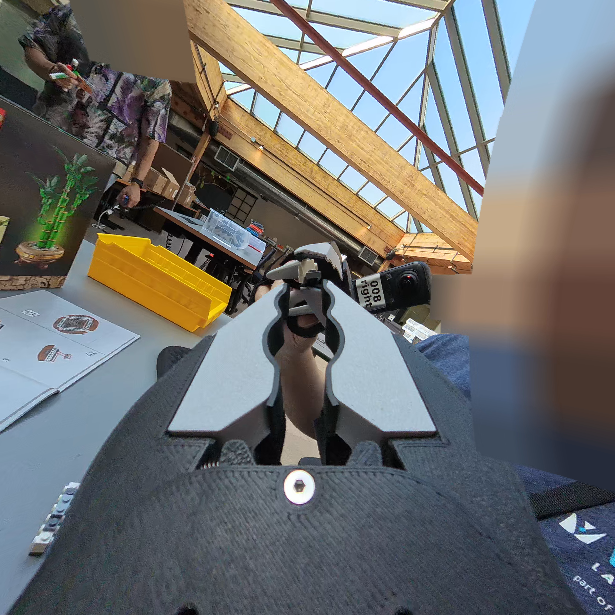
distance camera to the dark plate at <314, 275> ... 14.8 centimeters
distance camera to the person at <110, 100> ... 162.4 centimeters
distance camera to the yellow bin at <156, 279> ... 59.2 centimeters
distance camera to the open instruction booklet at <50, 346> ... 36.2 centimeters
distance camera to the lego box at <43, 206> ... 39.4 centimeters
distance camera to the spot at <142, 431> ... 6.4 centimeters
